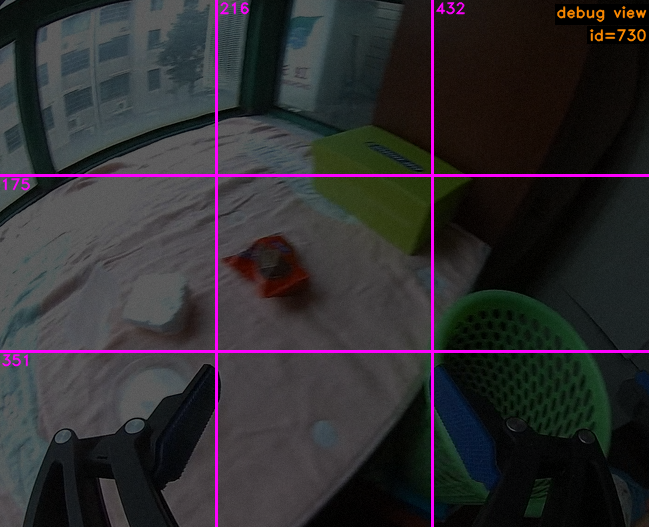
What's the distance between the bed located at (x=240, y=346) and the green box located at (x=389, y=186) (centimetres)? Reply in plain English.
Straight-line distance, the bed located at (x=240, y=346) to the green box located at (x=389, y=186): 25.5 centimeters.

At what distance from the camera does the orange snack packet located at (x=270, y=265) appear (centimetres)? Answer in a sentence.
The depth at the orange snack packet located at (x=270, y=265) is 28.9 centimeters.

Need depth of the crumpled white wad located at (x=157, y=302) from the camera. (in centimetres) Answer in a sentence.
From the lens, the crumpled white wad located at (x=157, y=302) is about 24.0 centimeters away.

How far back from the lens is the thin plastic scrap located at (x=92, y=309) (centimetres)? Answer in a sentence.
The distance from the camera to the thin plastic scrap located at (x=92, y=309) comes out to 24.3 centimeters.

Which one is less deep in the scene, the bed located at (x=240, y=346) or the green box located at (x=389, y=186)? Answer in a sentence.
The bed located at (x=240, y=346) and the green box located at (x=389, y=186) differ in depth, and the closer of them is the bed.

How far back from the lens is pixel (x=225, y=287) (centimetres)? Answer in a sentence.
The depth of pixel (x=225, y=287) is 29.7 centimeters.

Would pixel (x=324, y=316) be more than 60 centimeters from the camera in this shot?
no

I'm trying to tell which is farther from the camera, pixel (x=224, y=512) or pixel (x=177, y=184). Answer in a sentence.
Of pixel (x=224, y=512) and pixel (x=177, y=184), the more distant from the viewpoint is pixel (x=177, y=184).

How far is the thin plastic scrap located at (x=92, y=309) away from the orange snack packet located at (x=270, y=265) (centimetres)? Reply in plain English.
Straight-line distance, the thin plastic scrap located at (x=92, y=309) to the orange snack packet located at (x=270, y=265): 21.9 centimeters.

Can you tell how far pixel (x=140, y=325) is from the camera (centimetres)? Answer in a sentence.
The distance from the camera to pixel (x=140, y=325) comes out to 22.8 centimeters.

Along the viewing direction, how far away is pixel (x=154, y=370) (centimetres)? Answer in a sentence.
The camera sees pixel (x=154, y=370) at a depth of 21.4 centimeters.

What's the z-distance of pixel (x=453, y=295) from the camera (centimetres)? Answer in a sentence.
The distance from the camera to pixel (x=453, y=295) is 34.0 centimeters.

